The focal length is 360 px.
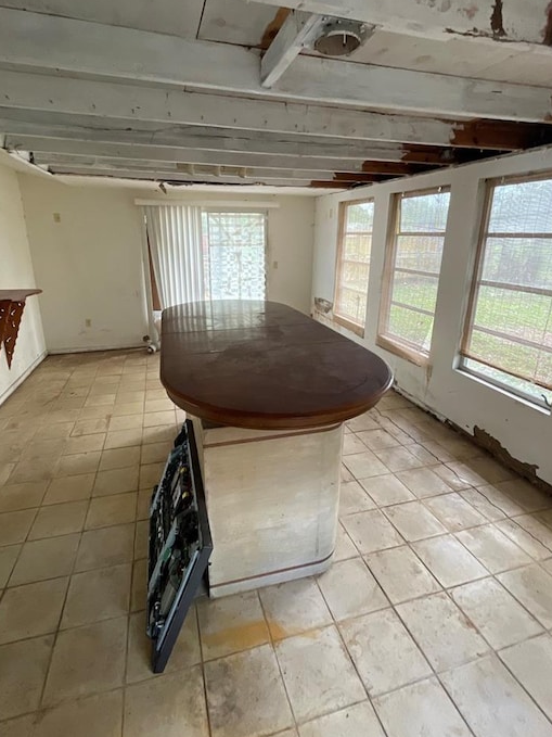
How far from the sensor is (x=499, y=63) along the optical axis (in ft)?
4.49

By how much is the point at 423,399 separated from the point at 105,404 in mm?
3025

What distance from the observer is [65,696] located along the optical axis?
134 cm

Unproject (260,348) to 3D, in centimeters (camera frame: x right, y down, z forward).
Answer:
(-7, -10, 163)

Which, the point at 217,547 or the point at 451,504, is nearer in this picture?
the point at 217,547

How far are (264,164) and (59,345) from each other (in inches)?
145

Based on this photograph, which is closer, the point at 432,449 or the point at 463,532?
the point at 463,532

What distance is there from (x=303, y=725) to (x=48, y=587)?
1235 mm

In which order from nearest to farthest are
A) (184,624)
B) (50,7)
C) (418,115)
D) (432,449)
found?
1. (50,7)
2. (184,624)
3. (418,115)
4. (432,449)

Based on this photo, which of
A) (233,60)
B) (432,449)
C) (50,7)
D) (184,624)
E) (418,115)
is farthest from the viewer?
(432,449)

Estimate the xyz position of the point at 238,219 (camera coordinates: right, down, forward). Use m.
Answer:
(-0.53, -2.09, 4.83)

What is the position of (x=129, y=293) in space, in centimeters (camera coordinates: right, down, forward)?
(-199, -104, 475)

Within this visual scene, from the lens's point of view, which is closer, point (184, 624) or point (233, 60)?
point (233, 60)

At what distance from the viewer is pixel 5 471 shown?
248cm

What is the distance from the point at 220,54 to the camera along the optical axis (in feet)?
4.04

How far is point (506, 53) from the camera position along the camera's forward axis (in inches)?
50.3

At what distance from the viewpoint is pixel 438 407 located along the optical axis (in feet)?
10.6

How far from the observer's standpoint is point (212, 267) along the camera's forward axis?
16.1 feet

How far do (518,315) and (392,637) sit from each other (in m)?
2.06

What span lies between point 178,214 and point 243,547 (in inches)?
164

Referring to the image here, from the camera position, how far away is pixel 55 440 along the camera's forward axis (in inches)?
112

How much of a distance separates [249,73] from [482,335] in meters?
2.37

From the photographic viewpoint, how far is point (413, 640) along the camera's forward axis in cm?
155
